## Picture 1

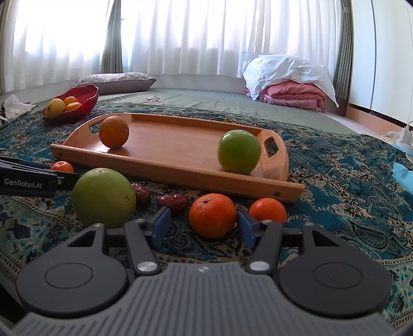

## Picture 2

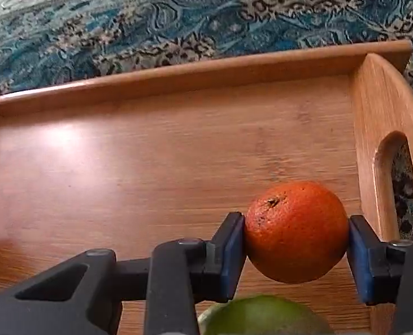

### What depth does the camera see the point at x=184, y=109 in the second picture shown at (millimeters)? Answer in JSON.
{"result_mm": 280}

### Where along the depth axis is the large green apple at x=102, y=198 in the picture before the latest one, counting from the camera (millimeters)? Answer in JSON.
{"result_mm": 130}

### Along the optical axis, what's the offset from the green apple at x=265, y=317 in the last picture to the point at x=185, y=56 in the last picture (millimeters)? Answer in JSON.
{"result_mm": 221}

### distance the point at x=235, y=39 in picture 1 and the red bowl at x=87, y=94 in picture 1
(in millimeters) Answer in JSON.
{"result_mm": 1392}

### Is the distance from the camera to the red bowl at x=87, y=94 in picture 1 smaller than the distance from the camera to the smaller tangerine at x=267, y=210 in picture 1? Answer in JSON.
{"result": false}

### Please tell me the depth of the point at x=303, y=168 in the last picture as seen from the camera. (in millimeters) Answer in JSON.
{"result_mm": 219}

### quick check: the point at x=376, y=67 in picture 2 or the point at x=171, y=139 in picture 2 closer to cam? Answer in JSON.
{"result": "point at x=376, y=67 in picture 2"}

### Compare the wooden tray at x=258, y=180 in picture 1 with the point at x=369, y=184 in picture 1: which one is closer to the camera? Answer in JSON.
{"result": "wooden tray at x=258, y=180 in picture 1"}

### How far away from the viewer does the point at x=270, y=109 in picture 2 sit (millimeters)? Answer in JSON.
{"result_mm": 256}

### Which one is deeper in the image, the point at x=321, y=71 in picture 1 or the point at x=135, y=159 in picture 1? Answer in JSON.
{"result": "point at x=321, y=71 in picture 1"}

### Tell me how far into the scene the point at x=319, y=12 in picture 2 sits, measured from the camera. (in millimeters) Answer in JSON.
{"result_mm": 325}

